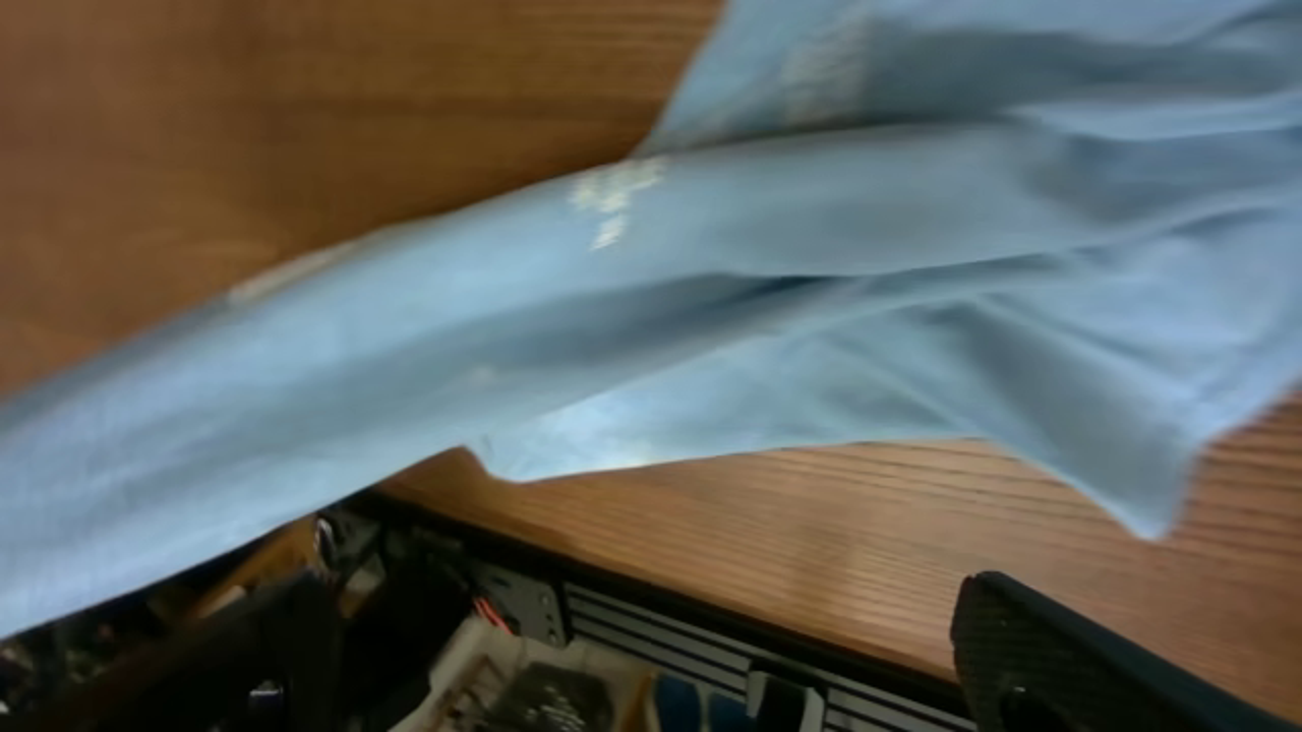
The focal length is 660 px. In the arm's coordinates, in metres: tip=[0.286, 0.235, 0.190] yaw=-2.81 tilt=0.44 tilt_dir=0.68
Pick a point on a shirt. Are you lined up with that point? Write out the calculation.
Shirt: pixel (816, 265)
Going straight down, the gripper lands at: (855, 209)
Gap right in the picture: about -0.010 m
Gap up in the picture: about -0.023 m
Picture right, in the arm's axes = (cos(yaw), sin(yaw)) = (cos(-2.81), sin(-2.81)) = (-0.946, -0.326)
Picture up, in the arm's axes = (-sin(yaw), cos(yaw)) = (0.326, -0.946)
Move = gap right * picture right + gap up * picture up = -0.010 * (-0.946, -0.326) + (-0.023) * (0.326, -0.946) = (0.002, 0.025) m
New position = tip + move = (0.286, 0.235) + (0.002, 0.025) = (0.288, 0.260) m
Length of the move = sqrt(0.002^2 + 0.025^2) = 0.025 m
Lined up (within 0.02 m)? 0.025 >= 0.02, so no
